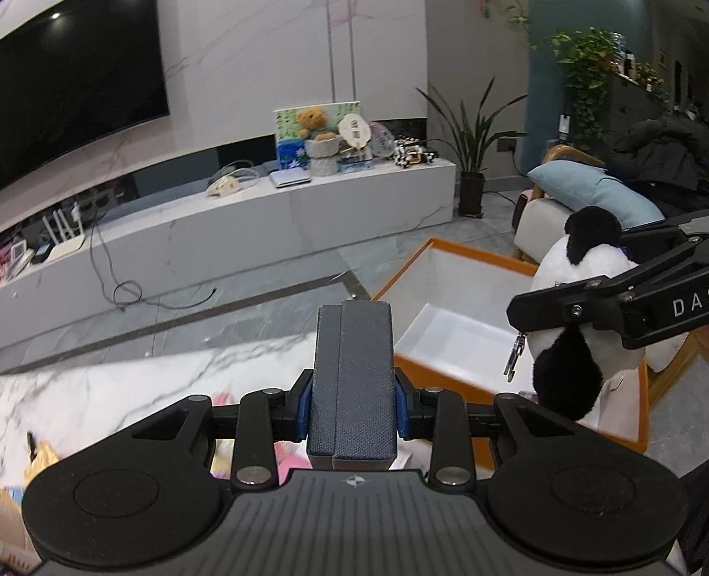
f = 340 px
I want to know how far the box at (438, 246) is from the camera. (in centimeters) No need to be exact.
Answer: Approximately 44 cm
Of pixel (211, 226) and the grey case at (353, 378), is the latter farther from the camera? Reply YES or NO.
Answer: NO
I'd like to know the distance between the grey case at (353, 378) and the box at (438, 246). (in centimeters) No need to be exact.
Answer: Approximately 35 cm
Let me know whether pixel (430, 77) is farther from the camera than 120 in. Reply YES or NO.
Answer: NO
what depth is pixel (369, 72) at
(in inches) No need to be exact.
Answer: Approximately 53 in
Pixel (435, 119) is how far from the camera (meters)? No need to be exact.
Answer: Approximately 1.61 m
